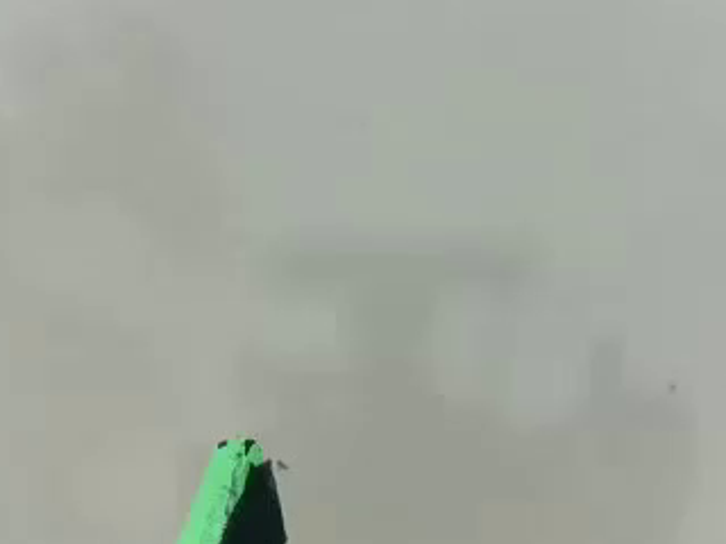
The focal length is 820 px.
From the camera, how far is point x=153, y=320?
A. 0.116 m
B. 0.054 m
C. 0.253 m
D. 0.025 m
C.
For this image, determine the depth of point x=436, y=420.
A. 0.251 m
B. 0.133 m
A.
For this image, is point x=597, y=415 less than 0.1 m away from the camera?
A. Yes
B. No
B.
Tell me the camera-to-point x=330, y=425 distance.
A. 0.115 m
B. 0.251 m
B.
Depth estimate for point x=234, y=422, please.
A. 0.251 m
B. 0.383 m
A.
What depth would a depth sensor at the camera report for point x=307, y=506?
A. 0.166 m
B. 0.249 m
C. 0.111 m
B.
